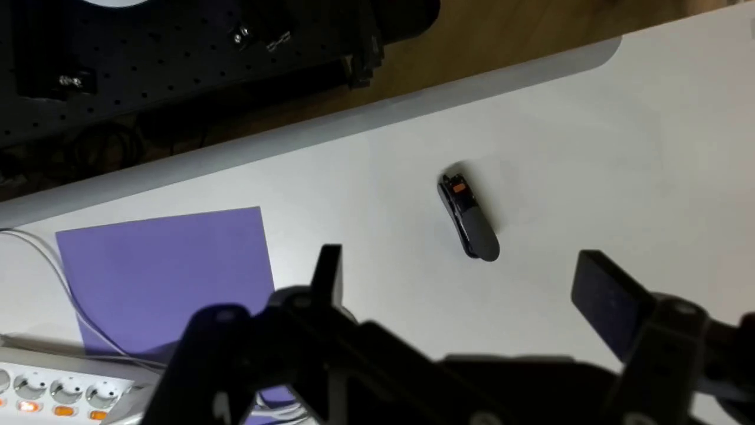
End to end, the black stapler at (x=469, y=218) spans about 12.6 centimeters.
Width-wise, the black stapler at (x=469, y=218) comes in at 4.1 centimeters.
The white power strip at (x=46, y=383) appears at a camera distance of 56.2 centimeters.
